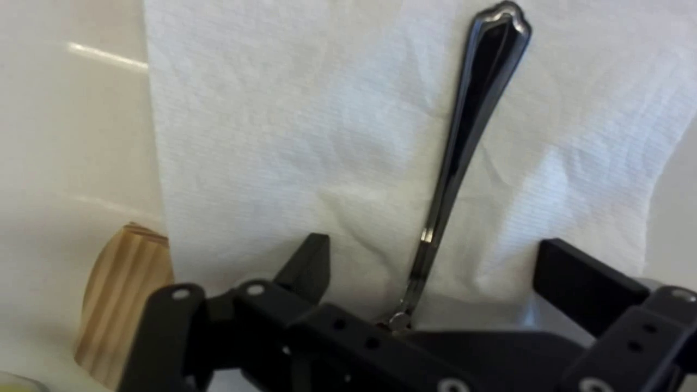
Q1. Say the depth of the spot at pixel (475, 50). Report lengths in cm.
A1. 12.7 cm

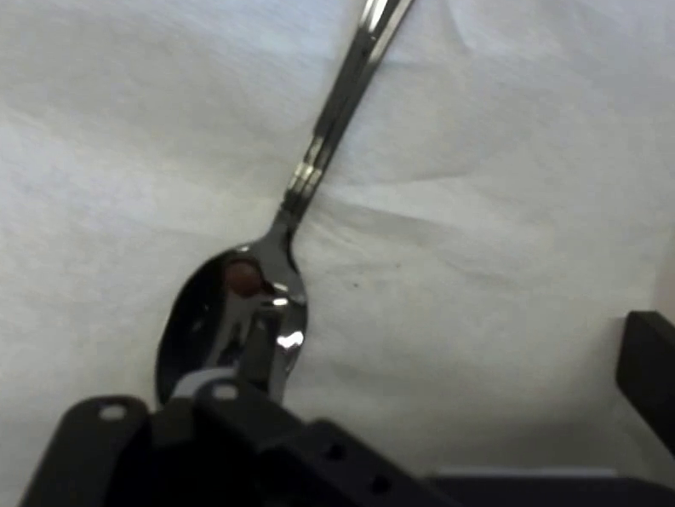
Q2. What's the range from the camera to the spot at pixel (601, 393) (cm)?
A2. 17.1 cm

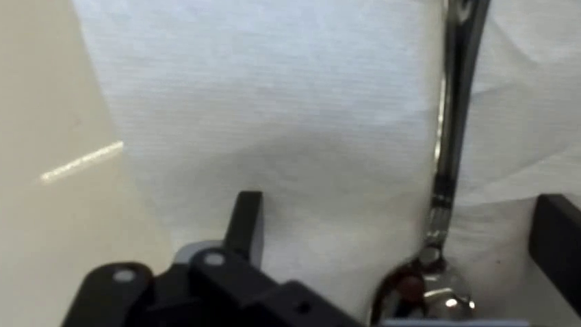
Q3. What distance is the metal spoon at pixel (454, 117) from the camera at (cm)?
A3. 14.6 cm

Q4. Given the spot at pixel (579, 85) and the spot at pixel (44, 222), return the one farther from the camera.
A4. the spot at pixel (44, 222)

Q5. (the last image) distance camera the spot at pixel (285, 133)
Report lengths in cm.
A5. 15.4 cm

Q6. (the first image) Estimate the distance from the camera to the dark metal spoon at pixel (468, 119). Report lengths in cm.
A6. 13.3 cm

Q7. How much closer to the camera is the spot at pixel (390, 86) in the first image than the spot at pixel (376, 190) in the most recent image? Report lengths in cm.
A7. 2.5 cm

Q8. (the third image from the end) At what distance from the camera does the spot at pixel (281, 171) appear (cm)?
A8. 14.0 cm

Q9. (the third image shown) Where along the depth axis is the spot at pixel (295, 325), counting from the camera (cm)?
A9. 8.6 cm

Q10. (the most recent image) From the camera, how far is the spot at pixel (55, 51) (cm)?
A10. 15.1 cm

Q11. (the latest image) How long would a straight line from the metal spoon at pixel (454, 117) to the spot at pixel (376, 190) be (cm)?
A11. 3.2 cm

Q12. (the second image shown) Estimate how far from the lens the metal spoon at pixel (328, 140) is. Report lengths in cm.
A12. 15.4 cm

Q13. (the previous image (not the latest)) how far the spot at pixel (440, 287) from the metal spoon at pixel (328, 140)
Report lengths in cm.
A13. 4.8 cm

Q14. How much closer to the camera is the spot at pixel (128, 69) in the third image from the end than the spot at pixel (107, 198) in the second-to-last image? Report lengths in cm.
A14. 2.7 cm

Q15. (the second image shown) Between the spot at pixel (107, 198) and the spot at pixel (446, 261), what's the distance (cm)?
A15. 8.9 cm

